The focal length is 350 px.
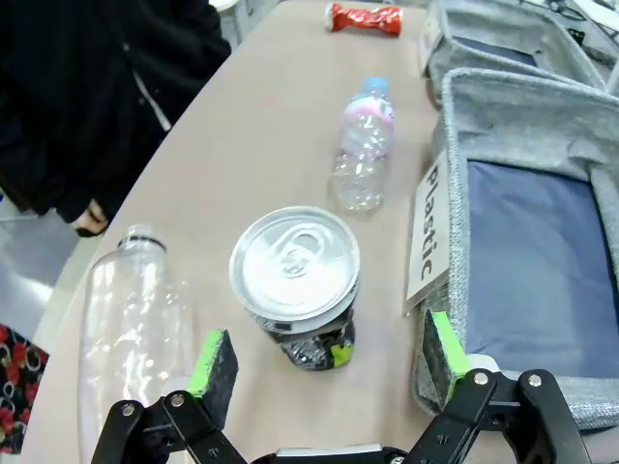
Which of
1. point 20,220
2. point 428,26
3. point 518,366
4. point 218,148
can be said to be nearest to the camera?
point 518,366

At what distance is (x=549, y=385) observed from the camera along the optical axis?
79 mm

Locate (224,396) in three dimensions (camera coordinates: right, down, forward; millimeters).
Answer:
(-31, 58, 117)

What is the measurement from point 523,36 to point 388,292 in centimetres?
54.9

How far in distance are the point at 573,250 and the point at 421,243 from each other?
163 mm

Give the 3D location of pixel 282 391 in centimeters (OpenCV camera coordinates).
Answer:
(-1.9, 10.8, 23.1)

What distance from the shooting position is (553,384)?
79mm

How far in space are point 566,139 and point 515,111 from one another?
7.3 cm

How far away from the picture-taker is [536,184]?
0.31 m

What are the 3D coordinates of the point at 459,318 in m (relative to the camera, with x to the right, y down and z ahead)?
(0.076, 0.041, 0.164)

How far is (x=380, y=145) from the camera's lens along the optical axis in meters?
0.30

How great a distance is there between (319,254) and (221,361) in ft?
0.19

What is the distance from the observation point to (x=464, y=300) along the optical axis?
0.17m

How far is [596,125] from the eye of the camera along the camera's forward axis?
265 mm

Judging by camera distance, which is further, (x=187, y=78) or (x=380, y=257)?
(x=187, y=78)

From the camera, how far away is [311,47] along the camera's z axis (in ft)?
1.62

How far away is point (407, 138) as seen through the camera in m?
0.36

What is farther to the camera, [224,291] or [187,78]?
[187,78]

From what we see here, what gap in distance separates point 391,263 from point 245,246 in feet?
0.54

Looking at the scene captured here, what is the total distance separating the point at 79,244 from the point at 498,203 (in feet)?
5.64

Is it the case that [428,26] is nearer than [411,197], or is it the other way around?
[411,197]

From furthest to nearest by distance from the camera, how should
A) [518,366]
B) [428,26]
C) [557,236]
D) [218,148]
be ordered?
[428,26] > [218,148] > [557,236] > [518,366]

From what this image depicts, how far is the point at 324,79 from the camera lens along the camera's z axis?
43.9 cm
